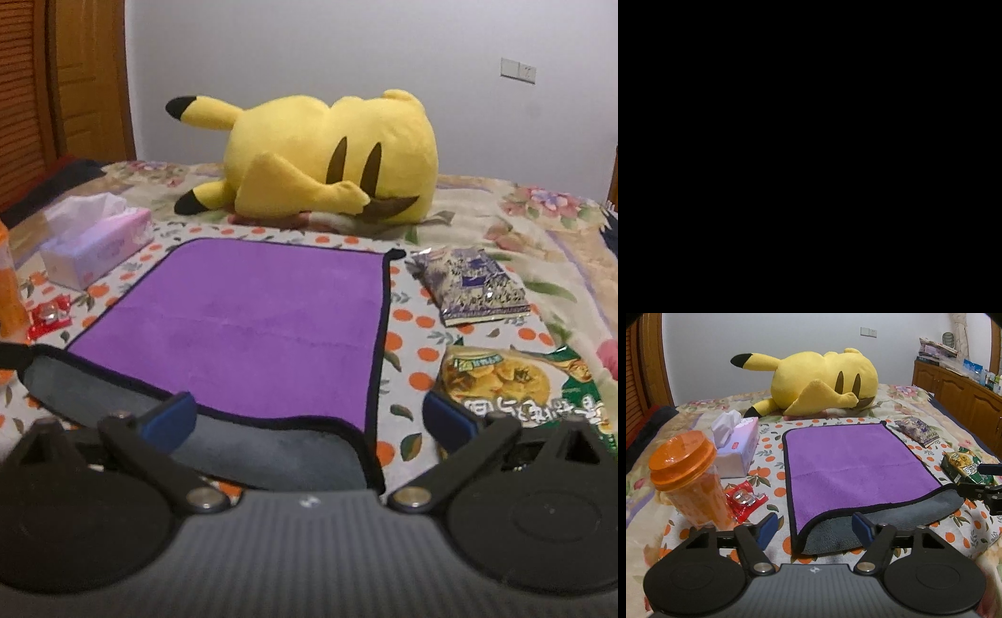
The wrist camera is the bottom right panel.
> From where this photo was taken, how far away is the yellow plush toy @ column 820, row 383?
43.7 centimetres
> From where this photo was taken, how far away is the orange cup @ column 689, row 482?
12.8 centimetres
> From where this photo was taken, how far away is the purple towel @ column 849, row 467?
32.4 centimetres
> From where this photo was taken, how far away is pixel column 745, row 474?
30.7 centimetres
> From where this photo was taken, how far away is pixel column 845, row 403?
51.9 centimetres
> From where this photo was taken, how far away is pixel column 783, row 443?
39.1 centimetres
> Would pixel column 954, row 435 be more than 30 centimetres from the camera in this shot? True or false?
true
